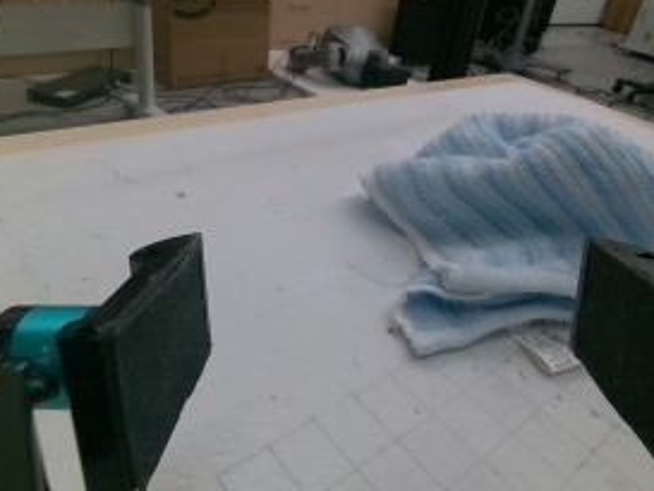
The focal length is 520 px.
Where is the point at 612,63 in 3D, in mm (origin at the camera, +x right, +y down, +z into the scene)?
(2089, -1333, 3720)

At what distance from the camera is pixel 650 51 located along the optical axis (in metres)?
3.65

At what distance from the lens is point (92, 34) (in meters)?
1.70

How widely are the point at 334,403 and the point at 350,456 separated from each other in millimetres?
23

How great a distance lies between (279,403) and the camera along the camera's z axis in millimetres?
195

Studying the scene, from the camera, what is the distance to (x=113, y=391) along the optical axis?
6.8 centimetres

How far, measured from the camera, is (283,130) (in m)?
0.42

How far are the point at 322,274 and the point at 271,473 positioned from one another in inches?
4.43

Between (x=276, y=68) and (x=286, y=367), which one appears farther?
(x=276, y=68)

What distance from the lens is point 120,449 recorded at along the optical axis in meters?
0.07

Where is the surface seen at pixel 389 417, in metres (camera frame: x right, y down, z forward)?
(0.024, 0.065, 0.195)

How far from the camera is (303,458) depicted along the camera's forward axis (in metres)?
0.18

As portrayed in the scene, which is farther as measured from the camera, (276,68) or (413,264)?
(276,68)

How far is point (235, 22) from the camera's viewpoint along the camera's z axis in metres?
2.34

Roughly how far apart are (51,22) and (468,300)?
1.78 meters

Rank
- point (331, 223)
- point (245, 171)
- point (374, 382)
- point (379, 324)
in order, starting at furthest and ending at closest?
point (245, 171), point (331, 223), point (379, 324), point (374, 382)

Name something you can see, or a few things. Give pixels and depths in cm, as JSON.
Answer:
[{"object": "small white care label", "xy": [549, 348], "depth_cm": 23.6}]

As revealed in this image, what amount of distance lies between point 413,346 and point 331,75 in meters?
2.56
